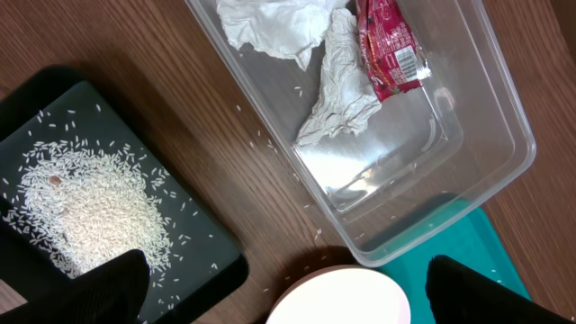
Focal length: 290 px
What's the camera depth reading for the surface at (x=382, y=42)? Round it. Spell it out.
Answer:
twenty-eight centimetres
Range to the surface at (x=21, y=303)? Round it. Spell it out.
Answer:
thirty-one centimetres
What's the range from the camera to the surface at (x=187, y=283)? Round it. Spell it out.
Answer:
thirty-four centimetres
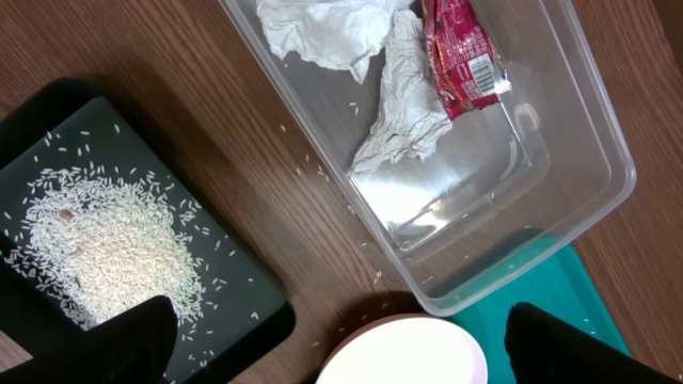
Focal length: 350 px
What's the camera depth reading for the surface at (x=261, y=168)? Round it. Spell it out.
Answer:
thirty-one centimetres
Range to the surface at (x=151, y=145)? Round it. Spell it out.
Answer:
thirty centimetres
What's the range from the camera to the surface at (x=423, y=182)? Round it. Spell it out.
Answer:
thirty-four centimetres
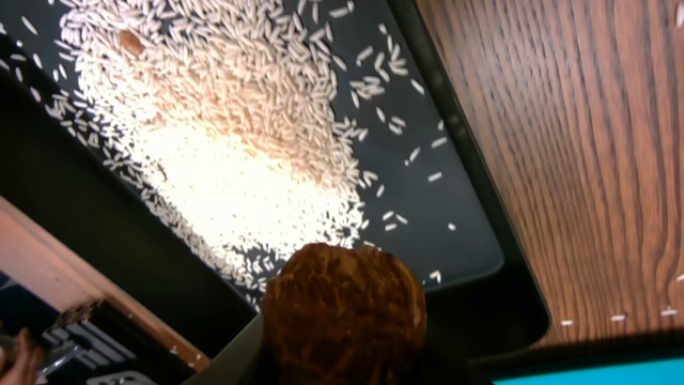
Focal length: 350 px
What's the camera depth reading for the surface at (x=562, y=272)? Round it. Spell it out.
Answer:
nineteen centimetres
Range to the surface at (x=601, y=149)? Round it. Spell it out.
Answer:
fifteen centimetres
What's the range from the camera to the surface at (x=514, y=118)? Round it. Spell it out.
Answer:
fourteen centimetres
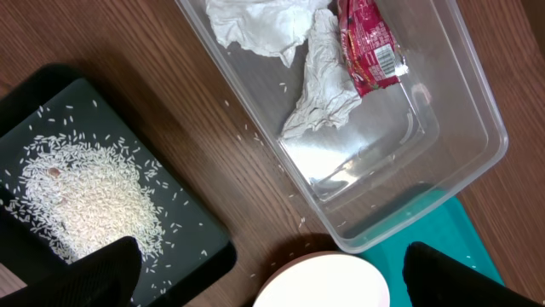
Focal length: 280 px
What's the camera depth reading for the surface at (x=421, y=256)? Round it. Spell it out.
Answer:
nine centimetres
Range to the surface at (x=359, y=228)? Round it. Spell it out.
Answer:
thirty-six centimetres
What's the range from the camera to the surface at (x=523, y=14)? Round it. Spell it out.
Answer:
thirty-four centimetres
